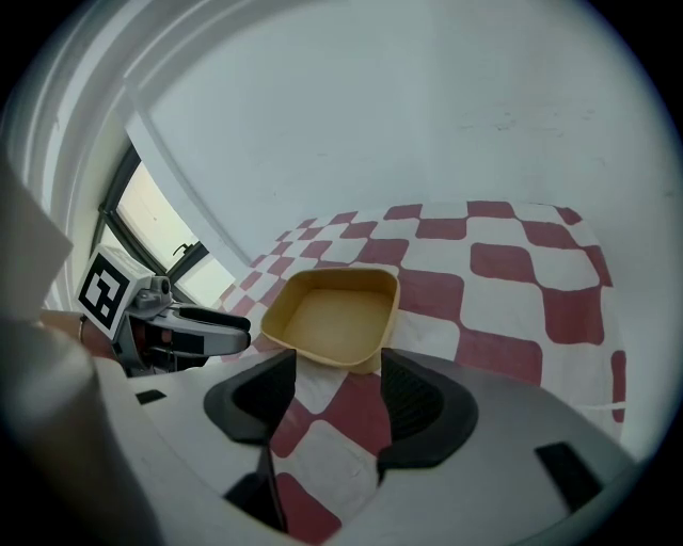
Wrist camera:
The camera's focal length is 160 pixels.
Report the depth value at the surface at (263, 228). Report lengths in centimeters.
66.6 cm
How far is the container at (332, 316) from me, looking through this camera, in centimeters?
17.1 cm
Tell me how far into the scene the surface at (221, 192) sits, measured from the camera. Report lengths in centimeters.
54.0 cm
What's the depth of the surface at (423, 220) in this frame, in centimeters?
28.7 cm
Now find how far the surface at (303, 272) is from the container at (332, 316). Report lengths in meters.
0.073 m
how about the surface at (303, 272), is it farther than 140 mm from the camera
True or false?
True
